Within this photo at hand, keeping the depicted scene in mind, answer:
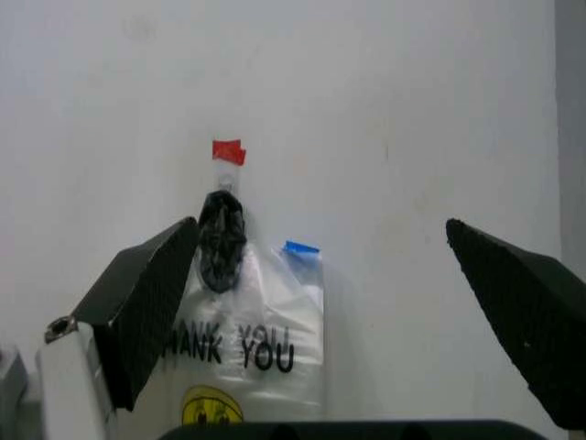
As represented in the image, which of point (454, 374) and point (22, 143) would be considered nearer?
point (454, 374)

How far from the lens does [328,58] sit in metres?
0.493

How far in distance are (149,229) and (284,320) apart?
269 millimetres

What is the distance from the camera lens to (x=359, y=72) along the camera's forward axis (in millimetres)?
483

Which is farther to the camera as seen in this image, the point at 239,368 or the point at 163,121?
the point at 163,121

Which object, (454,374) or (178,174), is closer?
(454,374)

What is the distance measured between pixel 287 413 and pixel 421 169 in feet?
1.084

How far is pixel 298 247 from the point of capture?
1.478ft

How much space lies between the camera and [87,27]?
1.879 feet

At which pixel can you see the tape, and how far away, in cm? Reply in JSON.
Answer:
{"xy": [229, 151], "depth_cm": 50.3}

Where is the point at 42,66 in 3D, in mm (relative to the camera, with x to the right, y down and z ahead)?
(-483, -226, 578)

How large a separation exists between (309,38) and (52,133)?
49.9 centimetres

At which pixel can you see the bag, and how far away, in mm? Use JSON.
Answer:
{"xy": [256, 340], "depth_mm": 418}

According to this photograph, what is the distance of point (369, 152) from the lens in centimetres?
46.9

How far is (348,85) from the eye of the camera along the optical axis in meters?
0.484

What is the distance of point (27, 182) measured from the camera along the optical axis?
0.560 metres

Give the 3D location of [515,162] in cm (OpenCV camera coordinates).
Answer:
(33.6, -6.5, 43.8)

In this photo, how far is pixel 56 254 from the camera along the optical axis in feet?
1.762

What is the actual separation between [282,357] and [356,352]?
0.383 ft
